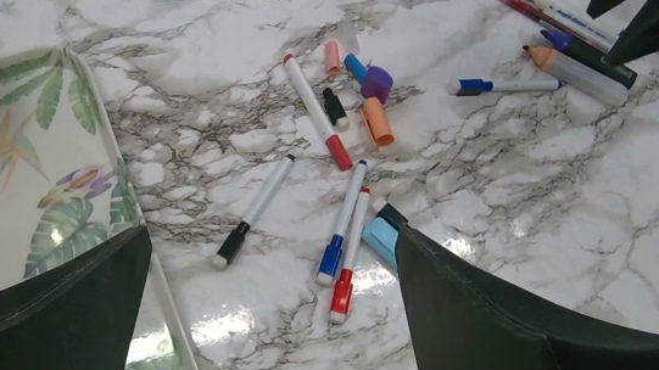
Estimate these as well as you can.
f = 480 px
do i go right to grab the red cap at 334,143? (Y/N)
Y
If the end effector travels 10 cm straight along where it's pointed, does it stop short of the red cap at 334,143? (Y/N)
Y
